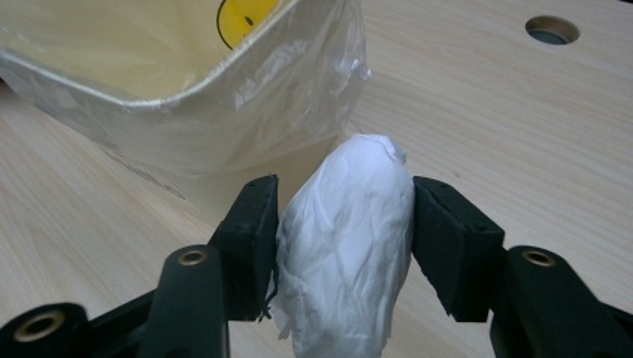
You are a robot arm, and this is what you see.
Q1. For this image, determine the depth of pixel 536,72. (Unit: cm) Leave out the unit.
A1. 29.9

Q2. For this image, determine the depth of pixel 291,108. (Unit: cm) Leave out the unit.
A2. 16.0

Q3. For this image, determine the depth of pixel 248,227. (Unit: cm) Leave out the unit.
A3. 7.1

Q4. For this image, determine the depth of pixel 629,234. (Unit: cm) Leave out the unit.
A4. 21.5

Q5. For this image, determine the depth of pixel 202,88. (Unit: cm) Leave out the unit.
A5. 10.8

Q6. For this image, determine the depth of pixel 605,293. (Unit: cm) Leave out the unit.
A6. 19.7

